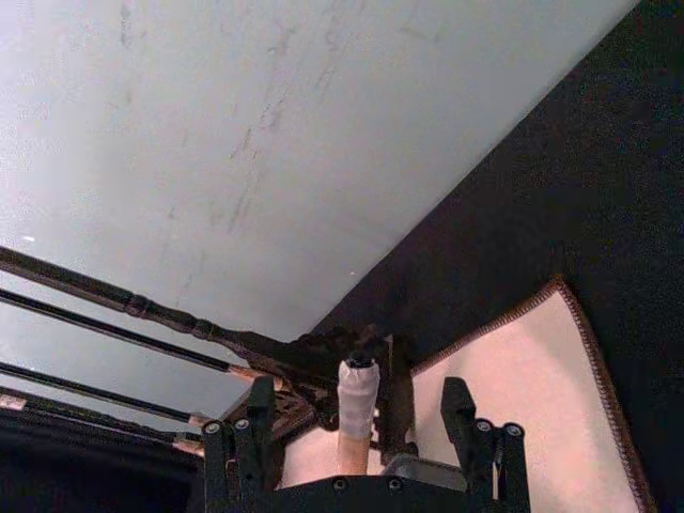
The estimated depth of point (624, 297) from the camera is 19.7 cm.
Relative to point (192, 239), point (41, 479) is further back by 44.0 cm.
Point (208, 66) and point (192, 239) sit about 20.7 cm from each other.
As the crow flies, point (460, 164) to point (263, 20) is 19.3 cm.
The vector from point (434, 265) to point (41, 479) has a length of 102.9 cm.
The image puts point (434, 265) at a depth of 35.8 cm.
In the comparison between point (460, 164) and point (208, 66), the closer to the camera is point (208, 66).
